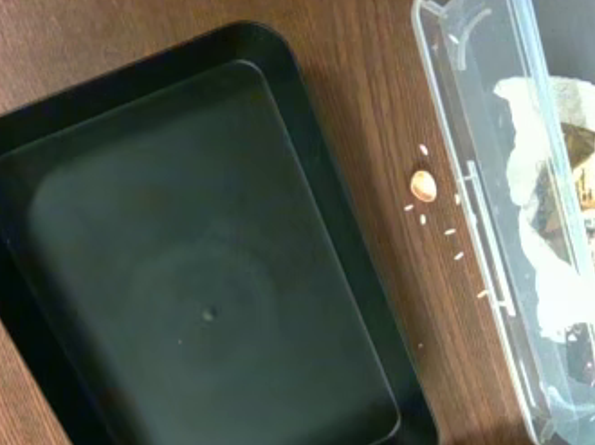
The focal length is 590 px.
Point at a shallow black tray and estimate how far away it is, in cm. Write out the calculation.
Pixel: (141, 200)
Edge pixels: (34, 376), (364, 244)
Apparent size = √((364 - 34)² + (376 - 244)²) = 355 px
True size ≈ 19.9 cm
Distance from the camera = focal length · true size / apparent size = 590 · 19.9 / 355 = 33.1 cm
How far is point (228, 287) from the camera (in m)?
0.347
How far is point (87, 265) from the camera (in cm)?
32.8
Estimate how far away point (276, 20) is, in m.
0.327
